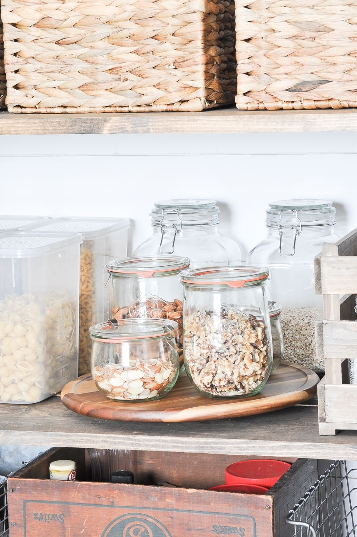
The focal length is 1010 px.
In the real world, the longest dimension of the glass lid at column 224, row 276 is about 0.11 meters.
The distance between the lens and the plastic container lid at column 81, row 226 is 1.44 meters.
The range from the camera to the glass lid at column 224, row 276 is 1.23 meters.
